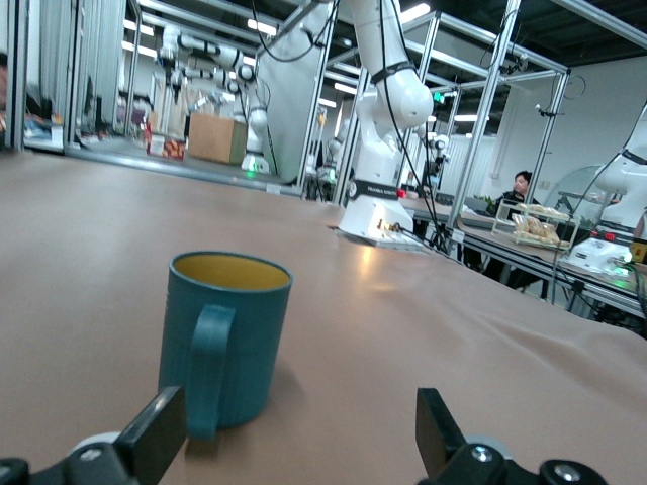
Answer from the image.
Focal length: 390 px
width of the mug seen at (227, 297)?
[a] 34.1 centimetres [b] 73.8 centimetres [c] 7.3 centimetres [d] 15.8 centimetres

c

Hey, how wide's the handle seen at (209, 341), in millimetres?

18 millimetres.

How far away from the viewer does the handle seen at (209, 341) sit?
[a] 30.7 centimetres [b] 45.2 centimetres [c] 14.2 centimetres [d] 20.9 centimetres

d

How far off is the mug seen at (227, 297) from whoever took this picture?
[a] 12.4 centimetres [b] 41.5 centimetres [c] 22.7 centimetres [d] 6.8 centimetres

c

